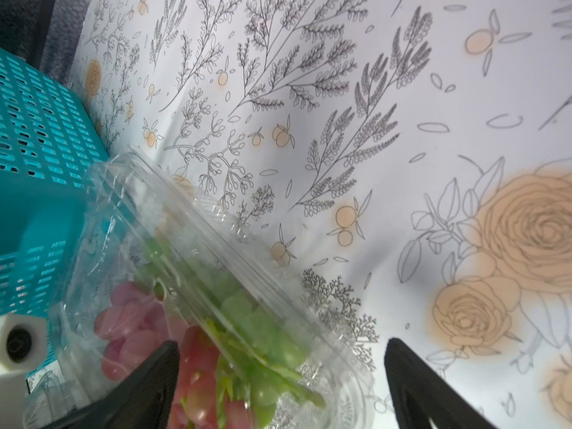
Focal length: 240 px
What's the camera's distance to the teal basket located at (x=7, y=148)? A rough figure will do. 0.16 meters
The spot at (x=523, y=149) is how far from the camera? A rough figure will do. 0.10 meters
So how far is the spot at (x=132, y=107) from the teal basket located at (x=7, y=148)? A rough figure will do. 0.10 meters
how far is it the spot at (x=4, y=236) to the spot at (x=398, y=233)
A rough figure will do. 0.24 meters
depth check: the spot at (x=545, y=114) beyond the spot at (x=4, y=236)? no
